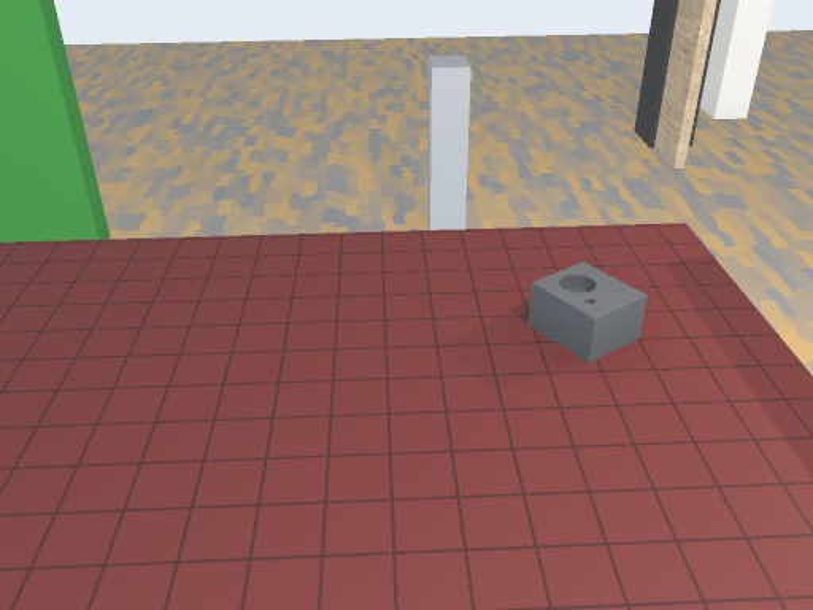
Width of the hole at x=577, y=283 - 3.2 cm
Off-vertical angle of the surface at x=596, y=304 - 87°
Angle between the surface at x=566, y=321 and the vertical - 0°
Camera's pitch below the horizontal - 32°
